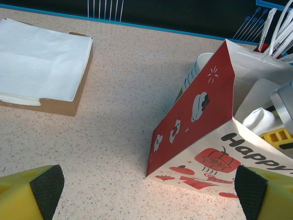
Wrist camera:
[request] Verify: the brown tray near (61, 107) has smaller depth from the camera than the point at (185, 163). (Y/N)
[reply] N.
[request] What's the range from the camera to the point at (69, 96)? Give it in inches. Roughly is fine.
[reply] Roughly 14 in.
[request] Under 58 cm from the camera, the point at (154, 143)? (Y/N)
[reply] Y.
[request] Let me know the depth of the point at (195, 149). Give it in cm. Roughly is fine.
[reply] Roughly 21 cm.
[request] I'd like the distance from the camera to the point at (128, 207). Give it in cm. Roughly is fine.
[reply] Roughly 33 cm.
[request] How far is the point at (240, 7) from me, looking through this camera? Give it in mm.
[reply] Roughly 668 mm.
